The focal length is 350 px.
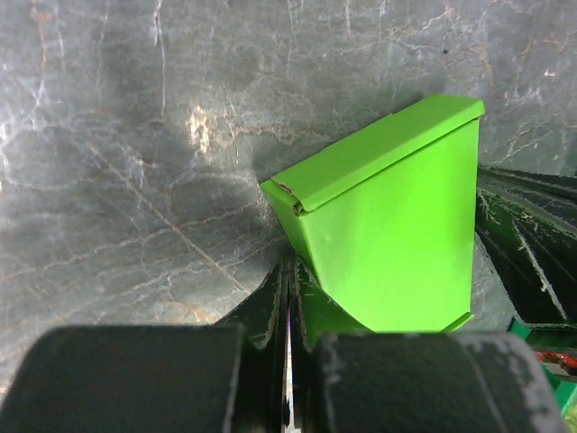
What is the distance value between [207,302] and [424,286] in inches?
3.87

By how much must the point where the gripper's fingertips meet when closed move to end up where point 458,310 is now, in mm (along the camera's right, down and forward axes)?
(90, 31, 39)

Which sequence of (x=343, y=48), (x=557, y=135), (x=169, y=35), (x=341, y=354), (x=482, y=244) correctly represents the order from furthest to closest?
(x=557, y=135)
(x=482, y=244)
(x=343, y=48)
(x=169, y=35)
(x=341, y=354)

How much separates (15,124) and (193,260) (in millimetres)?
66

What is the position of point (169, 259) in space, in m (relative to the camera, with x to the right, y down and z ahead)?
(-0.044, 0.015, 0.125)

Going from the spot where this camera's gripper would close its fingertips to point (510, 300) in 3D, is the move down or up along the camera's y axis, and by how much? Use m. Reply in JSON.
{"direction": "down", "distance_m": 0.019}

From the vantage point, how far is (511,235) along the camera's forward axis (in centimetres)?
15.7

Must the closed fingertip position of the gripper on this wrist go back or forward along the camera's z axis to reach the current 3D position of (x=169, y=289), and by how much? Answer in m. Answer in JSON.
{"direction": "back", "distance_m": 0.019}

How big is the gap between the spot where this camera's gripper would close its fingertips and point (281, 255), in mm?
5

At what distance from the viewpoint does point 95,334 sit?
0.110ft

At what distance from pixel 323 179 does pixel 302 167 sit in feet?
0.037

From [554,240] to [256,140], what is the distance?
126mm

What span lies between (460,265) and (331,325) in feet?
0.521

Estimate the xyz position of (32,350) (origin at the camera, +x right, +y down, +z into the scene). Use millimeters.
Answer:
(-25, 13, 33)

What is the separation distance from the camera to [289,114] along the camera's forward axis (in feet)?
0.406

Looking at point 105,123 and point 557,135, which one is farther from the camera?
point 557,135

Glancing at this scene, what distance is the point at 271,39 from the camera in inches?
4.33

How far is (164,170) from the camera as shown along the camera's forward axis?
0.112 meters

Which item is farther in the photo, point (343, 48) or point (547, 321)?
point (547, 321)

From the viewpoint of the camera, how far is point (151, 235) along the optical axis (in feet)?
0.390

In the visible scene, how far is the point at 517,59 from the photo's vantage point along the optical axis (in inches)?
6.66

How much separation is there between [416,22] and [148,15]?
3.78 inches

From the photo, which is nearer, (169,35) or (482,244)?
(169,35)

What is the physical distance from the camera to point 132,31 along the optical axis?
0.092 meters

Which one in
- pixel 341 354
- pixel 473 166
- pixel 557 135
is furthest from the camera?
pixel 557 135

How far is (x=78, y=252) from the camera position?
110 millimetres

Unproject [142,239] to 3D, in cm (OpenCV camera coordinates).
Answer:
(-5.0, 0.7, 11.8)
